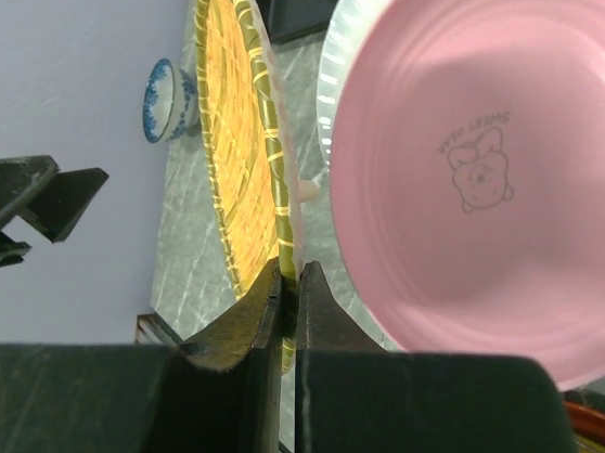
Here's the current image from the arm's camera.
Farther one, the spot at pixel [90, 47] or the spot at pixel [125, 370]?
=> the spot at pixel [90, 47]
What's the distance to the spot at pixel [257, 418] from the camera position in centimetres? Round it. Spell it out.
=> six centimetres
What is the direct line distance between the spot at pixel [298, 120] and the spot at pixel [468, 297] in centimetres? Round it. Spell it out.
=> twenty-eight centimetres
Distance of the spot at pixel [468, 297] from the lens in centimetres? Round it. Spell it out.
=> twenty-one centimetres
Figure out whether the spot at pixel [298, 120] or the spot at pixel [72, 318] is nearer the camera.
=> the spot at pixel [298, 120]
